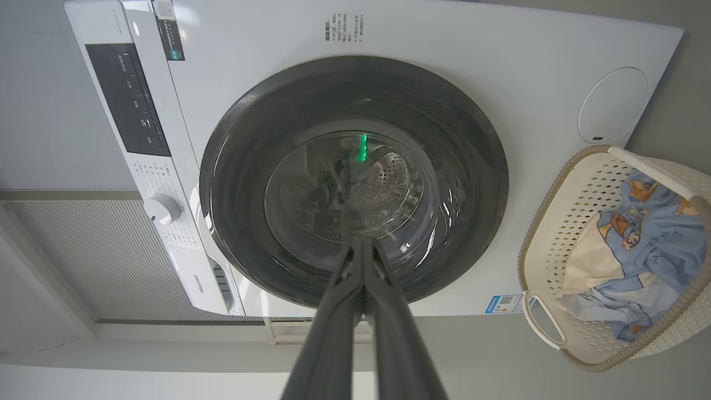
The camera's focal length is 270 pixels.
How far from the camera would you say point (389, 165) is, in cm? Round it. Depth: 45 cm.
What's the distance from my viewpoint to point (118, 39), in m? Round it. Depth: 0.31 m.
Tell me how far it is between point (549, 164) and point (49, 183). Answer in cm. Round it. Somewhere around 97 cm.
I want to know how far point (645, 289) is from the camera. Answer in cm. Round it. Its depth is about 37 cm.
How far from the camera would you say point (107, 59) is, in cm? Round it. It's 32 cm away.
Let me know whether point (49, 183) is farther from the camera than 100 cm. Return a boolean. False
